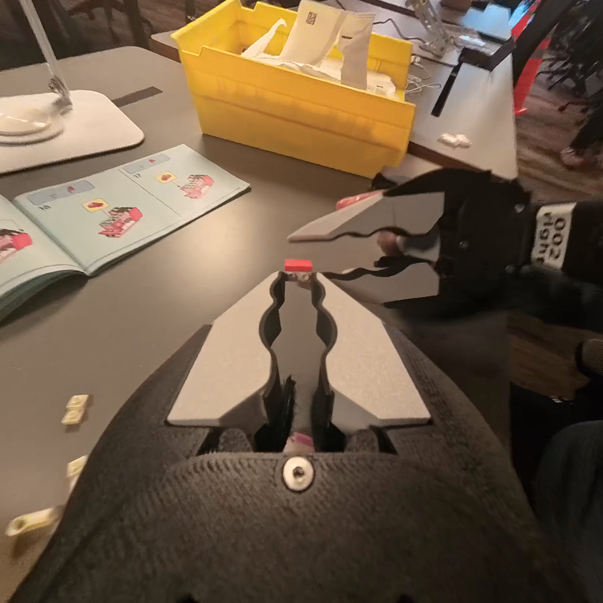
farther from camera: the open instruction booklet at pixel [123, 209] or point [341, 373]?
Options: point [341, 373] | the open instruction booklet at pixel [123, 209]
the open instruction booklet at pixel [123, 209]

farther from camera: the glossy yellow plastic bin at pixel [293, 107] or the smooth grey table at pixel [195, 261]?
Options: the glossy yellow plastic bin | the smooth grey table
the glossy yellow plastic bin

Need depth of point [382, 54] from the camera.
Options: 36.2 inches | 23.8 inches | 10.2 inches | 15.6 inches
15.6 inches

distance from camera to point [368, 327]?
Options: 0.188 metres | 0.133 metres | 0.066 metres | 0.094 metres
0.094 metres

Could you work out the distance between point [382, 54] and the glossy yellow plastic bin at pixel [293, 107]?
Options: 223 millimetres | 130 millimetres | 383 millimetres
223 millimetres

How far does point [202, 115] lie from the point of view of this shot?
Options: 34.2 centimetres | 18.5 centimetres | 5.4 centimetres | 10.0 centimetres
34.2 centimetres

